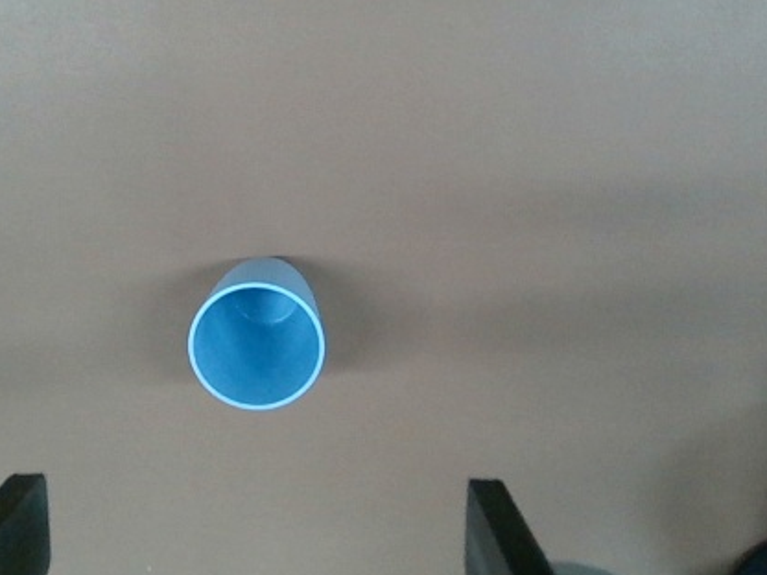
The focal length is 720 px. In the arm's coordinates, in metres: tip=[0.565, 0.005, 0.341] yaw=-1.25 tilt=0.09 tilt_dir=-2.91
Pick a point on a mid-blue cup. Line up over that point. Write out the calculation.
Mid-blue cup: at (255, 340)
Spot straight below the gripper: (294, 222)
Gap right in the image ~ -0.028 m
Gap up in the image ~ -0.077 m
Image right, in the arm's axes = (cos(yaw), sin(yaw)) = (cos(-1.25), sin(-1.25)) = (0.315, -0.949)
Image up, in the arm's axes = (-sin(yaw), cos(yaw)) = (0.949, 0.315)
Move = gap right * image right + gap up * image up = -0.028 * (0.315, -0.949) + (-0.077) * (0.949, 0.315) = (-0.082, 0.002) m
Goal = tip + move = (0.565, 0.005) + (-0.082, 0.002) = (0.483, 0.007) m
Length of the move = sqrt((-0.082)**2 + 0.002**2) = 0.082 m
Already lined up (within 0.02 m)? 0.082 >= 0.02, so no
